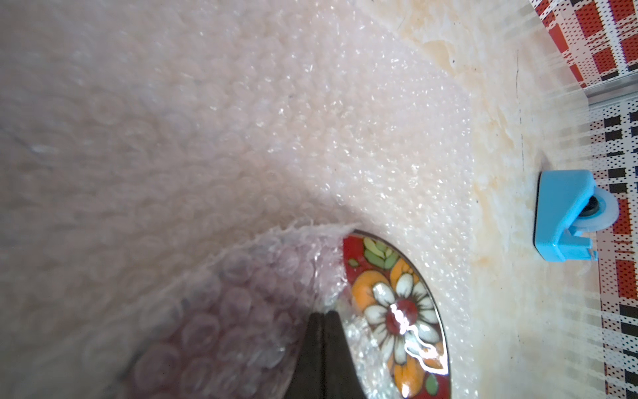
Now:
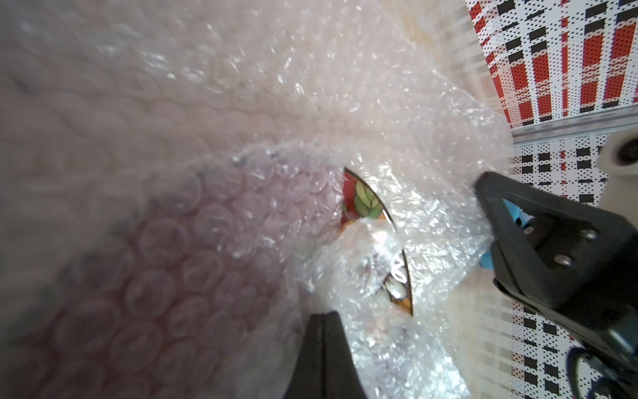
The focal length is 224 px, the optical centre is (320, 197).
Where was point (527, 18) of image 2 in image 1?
out of view
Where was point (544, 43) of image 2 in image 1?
out of view
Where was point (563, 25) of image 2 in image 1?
out of view
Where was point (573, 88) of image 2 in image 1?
out of view
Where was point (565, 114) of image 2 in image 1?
out of view
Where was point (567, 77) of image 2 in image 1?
out of view
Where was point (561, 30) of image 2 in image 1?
out of view
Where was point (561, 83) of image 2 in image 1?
out of view
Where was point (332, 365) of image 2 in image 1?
on the gripper
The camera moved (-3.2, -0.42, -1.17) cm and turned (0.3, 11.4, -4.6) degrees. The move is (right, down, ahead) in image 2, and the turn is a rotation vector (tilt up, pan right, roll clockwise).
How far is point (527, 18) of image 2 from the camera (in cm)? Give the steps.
In image 1: out of view, so can't triangulate
Depth ≈ 38.0 cm
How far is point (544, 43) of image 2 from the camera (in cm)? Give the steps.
In image 1: out of view, so can't triangulate
Depth ≈ 40.8 cm
